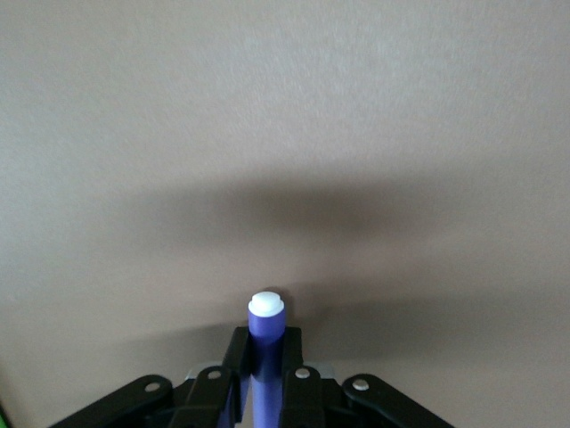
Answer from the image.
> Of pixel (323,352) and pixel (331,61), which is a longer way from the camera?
pixel (323,352)
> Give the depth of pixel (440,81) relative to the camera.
~5 inches
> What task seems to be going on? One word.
Holding
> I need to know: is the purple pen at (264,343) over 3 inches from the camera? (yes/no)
yes
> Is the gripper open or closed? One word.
Closed
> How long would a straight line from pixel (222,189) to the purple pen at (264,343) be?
~3 inches
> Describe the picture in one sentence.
A black gripper holds a blue-purple, pen-like cylinder with a white end in front of a plain greyish-beige surface.
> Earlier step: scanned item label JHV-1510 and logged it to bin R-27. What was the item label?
The item label was JHV-1510.
